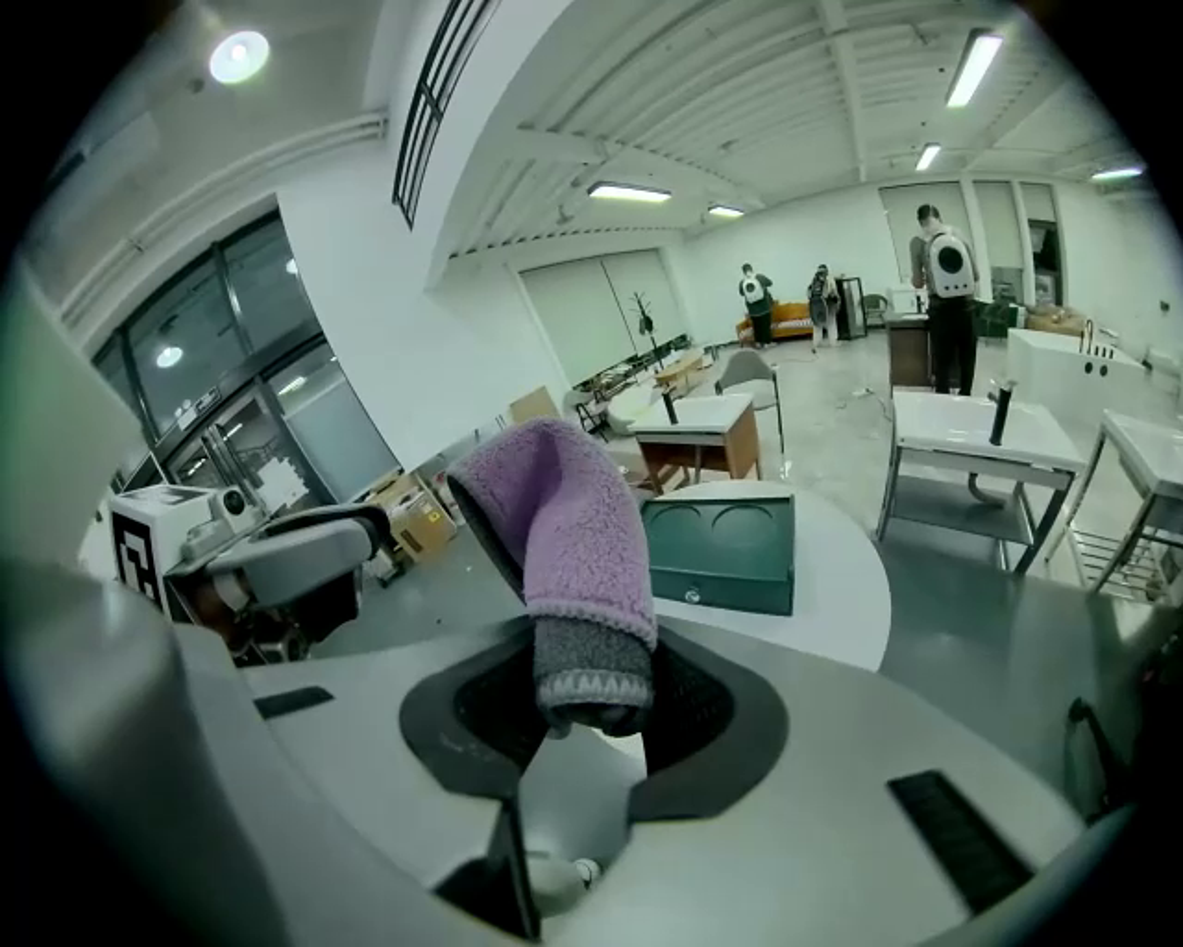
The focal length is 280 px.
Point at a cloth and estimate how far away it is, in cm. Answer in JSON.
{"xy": [557, 528], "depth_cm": 9.0}
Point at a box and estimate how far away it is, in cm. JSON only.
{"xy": [721, 546], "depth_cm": 34.7}
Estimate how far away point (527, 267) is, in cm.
328.7
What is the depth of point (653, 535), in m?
0.421
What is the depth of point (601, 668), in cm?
6.3
